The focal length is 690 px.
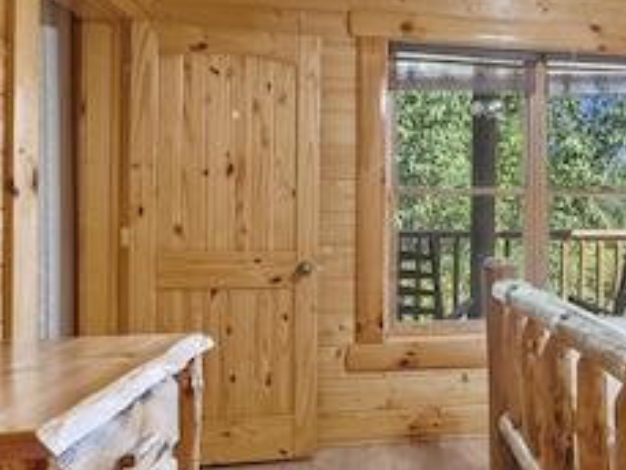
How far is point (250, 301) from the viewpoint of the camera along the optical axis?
3.56m

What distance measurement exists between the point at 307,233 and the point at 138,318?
845mm

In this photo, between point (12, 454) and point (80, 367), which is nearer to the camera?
point (12, 454)

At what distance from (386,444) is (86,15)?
2.47 metres

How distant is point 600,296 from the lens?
4142 mm

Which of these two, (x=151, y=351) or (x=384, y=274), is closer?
(x=151, y=351)

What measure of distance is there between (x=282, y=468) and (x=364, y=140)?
1.67 m

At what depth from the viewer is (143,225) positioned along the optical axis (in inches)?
140

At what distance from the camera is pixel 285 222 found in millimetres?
3563

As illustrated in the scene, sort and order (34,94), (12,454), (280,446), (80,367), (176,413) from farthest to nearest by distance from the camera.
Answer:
(280,446), (34,94), (176,413), (80,367), (12,454)

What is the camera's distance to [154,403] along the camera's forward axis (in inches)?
70.4

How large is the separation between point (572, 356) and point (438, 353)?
168 centimetres

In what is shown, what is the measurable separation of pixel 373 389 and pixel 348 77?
164 centimetres

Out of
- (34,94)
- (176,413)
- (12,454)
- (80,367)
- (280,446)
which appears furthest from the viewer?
(280,446)

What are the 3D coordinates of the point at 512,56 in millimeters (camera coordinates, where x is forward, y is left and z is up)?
(3760, -1136, 1023)

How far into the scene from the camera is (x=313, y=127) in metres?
3.57

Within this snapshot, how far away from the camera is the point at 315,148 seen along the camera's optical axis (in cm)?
357

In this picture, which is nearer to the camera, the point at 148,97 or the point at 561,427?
the point at 561,427

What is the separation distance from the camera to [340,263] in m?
3.71

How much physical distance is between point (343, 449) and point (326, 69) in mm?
1959

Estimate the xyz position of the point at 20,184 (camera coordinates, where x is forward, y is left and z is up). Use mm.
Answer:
(2467, 837, 154)

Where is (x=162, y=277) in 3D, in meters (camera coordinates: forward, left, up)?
(3.58, 0.64, -0.20)

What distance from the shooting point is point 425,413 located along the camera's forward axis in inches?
143
